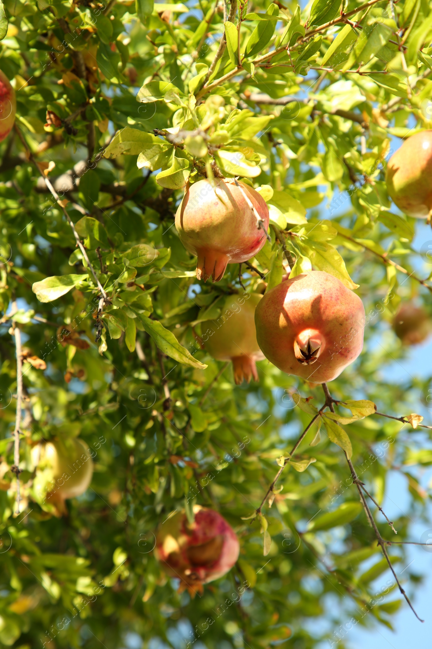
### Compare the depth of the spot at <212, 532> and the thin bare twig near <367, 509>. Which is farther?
spot at <212, 532>

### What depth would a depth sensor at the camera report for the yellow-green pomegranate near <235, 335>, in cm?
71.3

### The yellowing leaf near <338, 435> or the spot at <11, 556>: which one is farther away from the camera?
spot at <11, 556>

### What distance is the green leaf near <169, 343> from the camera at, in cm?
63.3

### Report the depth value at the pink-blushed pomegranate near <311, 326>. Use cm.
58.8

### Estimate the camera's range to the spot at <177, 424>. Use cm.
80.6

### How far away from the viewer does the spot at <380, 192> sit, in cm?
76.7

